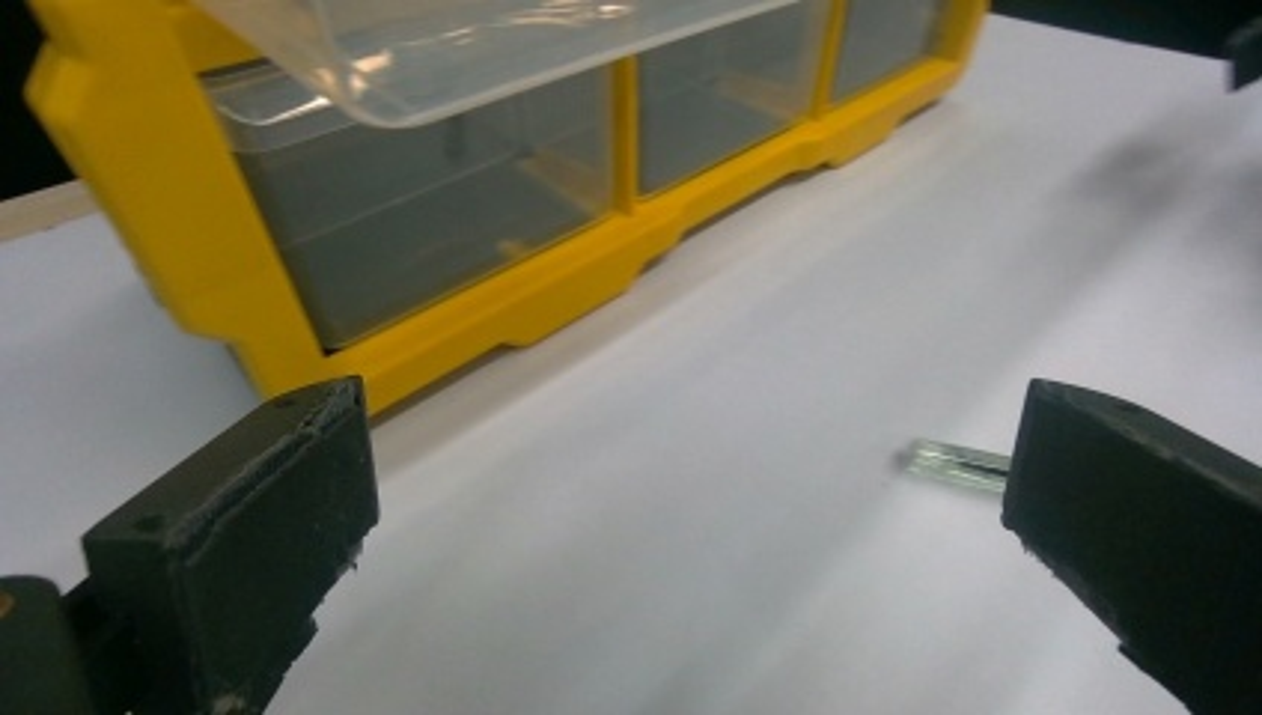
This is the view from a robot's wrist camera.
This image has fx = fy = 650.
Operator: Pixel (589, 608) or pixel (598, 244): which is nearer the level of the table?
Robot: pixel (589, 608)
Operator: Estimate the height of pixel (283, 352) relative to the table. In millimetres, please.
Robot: approx. 45 mm
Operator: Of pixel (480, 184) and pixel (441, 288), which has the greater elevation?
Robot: pixel (480, 184)
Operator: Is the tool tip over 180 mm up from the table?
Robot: no
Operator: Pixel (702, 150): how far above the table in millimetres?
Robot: approx. 35 mm
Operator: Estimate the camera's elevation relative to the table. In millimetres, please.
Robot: approx. 160 mm
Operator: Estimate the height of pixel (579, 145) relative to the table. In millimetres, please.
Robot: approx. 59 mm
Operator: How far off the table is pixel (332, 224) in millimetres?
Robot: approx. 69 mm
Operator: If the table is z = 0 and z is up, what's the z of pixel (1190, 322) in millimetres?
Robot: approx. 0 mm
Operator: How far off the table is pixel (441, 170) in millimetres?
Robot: approx. 70 mm
